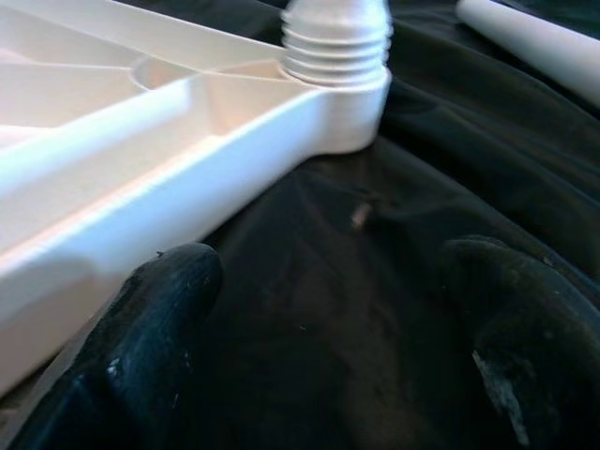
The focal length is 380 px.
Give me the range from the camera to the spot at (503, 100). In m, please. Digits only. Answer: 0.21
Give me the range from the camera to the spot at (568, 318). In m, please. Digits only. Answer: 0.06
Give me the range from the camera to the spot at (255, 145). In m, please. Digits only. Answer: 0.13
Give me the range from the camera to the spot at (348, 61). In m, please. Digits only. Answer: 0.15
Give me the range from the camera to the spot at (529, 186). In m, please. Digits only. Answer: 0.14
